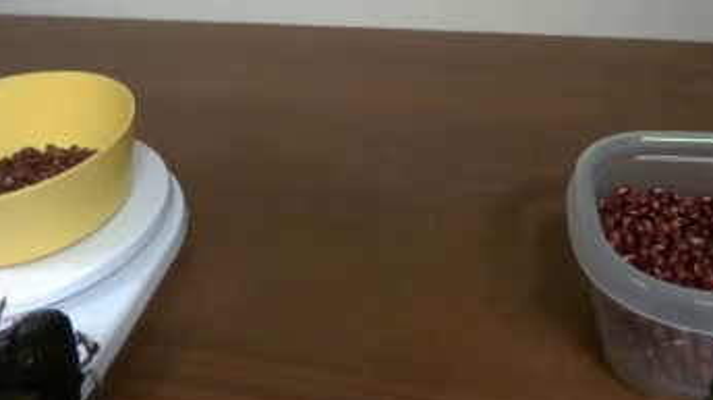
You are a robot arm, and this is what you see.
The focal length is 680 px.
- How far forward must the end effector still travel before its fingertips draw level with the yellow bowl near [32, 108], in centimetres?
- 26.3 cm
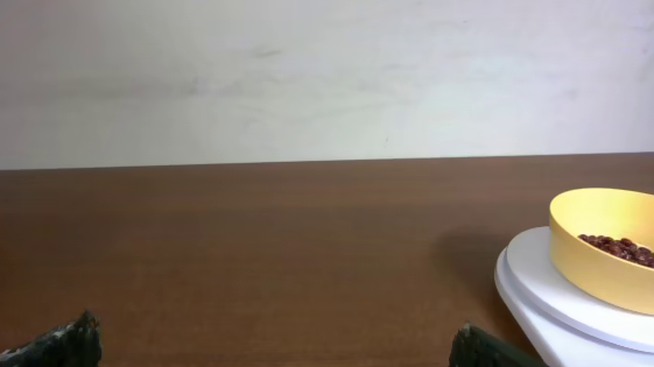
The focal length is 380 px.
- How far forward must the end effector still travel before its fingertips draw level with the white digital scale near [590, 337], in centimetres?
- 13.0 cm
